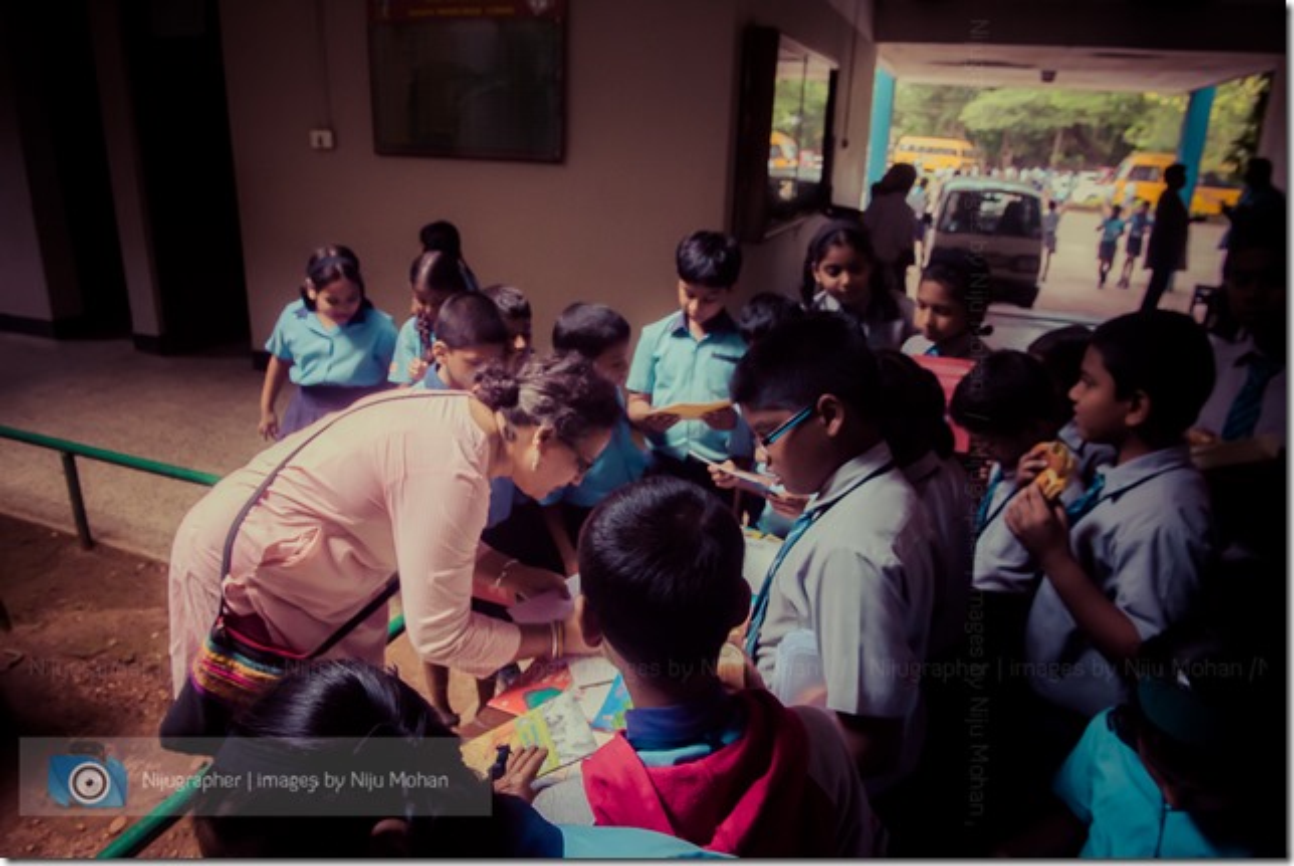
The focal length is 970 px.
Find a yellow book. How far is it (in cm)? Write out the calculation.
Position in the image: (690, 410)
Edges: (648, 414), (730, 404)
Span in the image = √((730 − 648)² + (414 − 404)²) = 83 px
True span ≈ 21.7 cm
Depth = focal length × true span ÷ span in the image = 970 × 21.7 ÷ 83 = 253.6 cm
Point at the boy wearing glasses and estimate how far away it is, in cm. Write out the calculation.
Position in the image: (840, 543)
Edges: (804, 318), (881, 788)
Span in the image = √((881 − 804)² + (788 − 318)²) = 476 px
True span ≈ 71.2 cm
Depth = focal length × true span ÷ span in the image = 970 × 71.2 ÷ 476 = 145.1 cm
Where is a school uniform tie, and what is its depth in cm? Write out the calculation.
Position in the image: (768, 579)
Edges: (746, 654), (806, 511)
Span in the image = √((806 − 746)² + (654 − 511)²) = 155 px
True span ≈ 24.9 cm
Depth = focal length × true span ÷ span in the image = 970 × 24.9 ÷ 155 = 155.8 cm
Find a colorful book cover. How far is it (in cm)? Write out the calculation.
Position in the image: (537, 732)
Edges: (463, 752), (587, 726)
Span in the image = √((587 − 463)² + (752 − 726)²) = 127 px
True span ≈ 20.8 cm
Depth = focal length × true span ÷ span in the image = 970 × 20.8 ÷ 127 = 158.9 cm
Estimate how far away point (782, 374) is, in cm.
152.3
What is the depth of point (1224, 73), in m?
1.346
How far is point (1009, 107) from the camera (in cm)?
157.7
